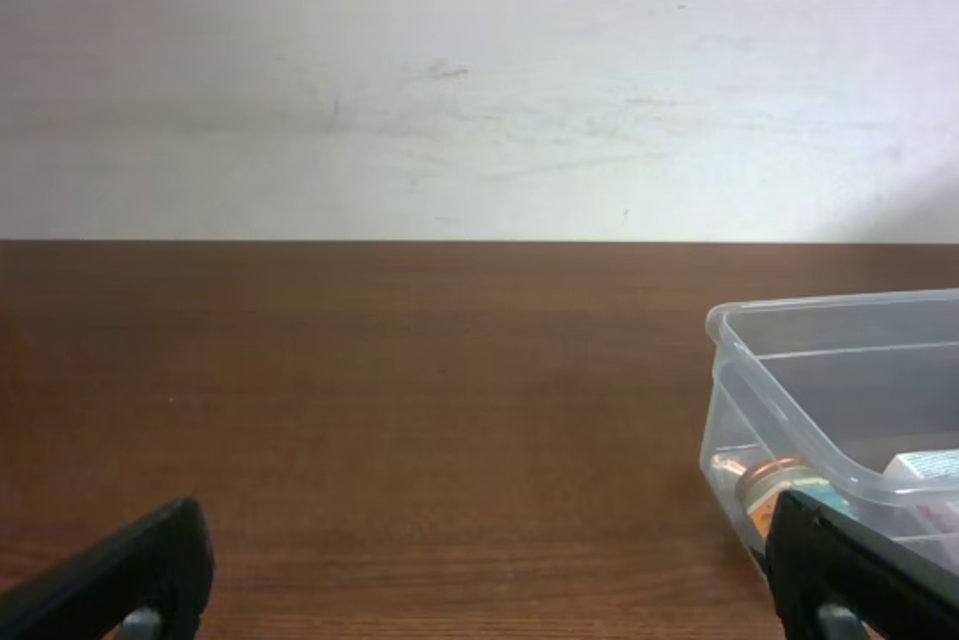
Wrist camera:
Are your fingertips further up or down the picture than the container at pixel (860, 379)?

down

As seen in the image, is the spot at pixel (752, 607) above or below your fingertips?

below

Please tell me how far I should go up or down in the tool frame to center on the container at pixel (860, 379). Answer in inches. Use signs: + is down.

4.1

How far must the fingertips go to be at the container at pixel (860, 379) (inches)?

12.6

